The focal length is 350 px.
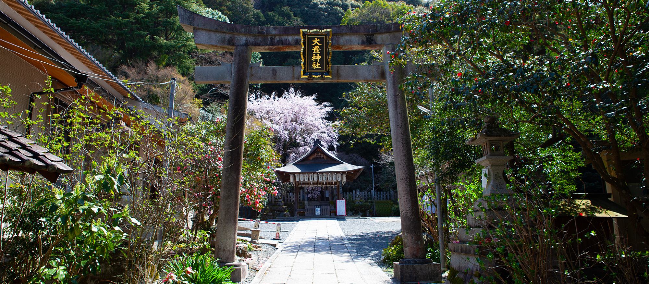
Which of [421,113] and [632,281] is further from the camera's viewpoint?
[421,113]

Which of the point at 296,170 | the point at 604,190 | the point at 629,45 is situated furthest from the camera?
the point at 296,170

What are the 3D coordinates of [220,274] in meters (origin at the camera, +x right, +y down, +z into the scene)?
(-1.45, 1.85, 4.97)

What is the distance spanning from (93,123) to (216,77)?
2.26 meters

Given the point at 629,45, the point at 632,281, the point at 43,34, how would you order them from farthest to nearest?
the point at 43,34, the point at 629,45, the point at 632,281

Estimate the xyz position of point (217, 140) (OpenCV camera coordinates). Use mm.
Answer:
(-2392, -36, 7934)

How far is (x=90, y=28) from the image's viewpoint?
19391 mm

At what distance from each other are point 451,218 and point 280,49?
5.07 metres

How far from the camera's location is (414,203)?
6070 millimetres

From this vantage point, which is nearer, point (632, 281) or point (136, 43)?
point (632, 281)

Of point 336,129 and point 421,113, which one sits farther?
point 336,129

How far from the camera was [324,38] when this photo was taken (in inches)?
263

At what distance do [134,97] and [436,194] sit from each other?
7.27 m

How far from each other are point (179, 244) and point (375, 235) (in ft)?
29.0

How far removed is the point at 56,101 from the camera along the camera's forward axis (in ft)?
26.2

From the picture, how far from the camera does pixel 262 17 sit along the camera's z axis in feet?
98.7

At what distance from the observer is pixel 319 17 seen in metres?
32.4

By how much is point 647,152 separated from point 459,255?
97.5 inches

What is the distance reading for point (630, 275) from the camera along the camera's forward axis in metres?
3.54

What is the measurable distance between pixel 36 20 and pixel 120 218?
3.91m

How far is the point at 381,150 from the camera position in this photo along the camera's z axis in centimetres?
1072

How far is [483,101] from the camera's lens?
480cm

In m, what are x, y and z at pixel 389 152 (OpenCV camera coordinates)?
(2.90, 0.46, 15.80)
